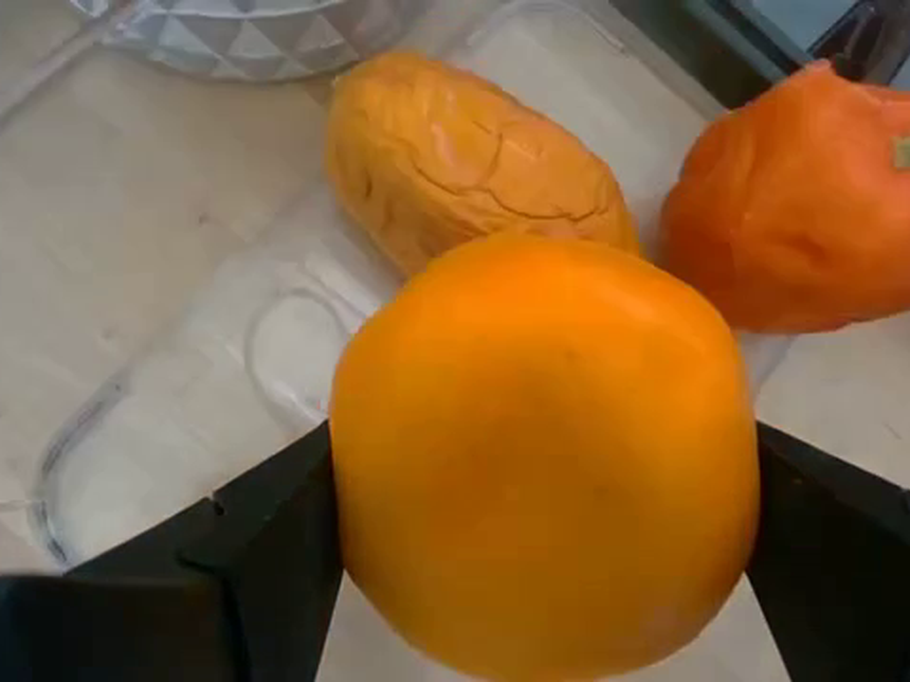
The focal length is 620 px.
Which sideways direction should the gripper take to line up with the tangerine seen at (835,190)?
right
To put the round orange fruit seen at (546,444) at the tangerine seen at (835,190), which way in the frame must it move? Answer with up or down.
up
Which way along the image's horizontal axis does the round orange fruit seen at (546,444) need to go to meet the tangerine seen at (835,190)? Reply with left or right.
right
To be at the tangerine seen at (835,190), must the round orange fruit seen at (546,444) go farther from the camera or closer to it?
farther
